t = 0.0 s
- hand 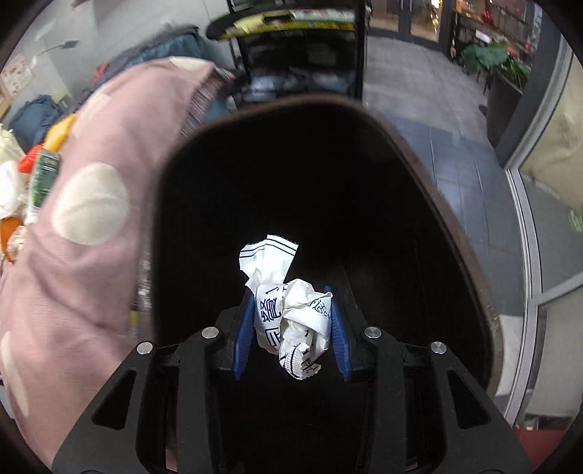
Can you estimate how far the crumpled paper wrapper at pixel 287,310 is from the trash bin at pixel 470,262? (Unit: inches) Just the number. 4.4
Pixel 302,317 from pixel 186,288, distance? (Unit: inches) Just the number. 4.4
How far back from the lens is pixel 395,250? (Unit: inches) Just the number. 7.7
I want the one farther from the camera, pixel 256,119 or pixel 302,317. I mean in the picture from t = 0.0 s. pixel 256,119
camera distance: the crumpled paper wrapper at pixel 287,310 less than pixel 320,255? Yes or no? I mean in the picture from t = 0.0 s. Yes.
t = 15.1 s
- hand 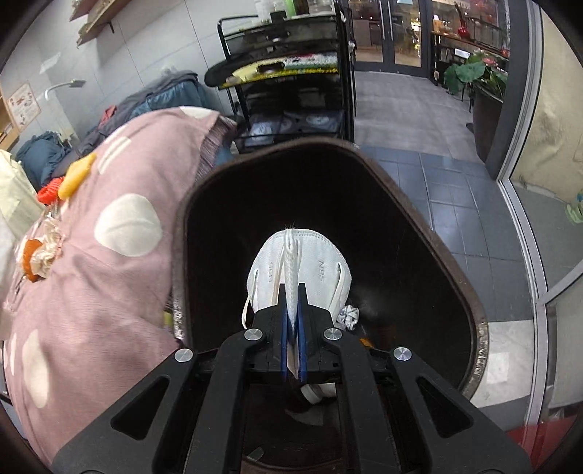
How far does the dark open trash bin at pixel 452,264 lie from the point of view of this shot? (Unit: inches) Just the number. 5.2
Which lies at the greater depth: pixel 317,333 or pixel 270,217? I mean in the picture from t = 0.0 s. pixel 270,217
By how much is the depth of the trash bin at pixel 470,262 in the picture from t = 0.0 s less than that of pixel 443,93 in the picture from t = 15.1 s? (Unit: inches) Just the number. 80.7
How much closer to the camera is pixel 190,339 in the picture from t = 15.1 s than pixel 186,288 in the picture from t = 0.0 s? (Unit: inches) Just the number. 1.1
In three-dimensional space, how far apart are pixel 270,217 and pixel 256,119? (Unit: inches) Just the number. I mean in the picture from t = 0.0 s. 6.2
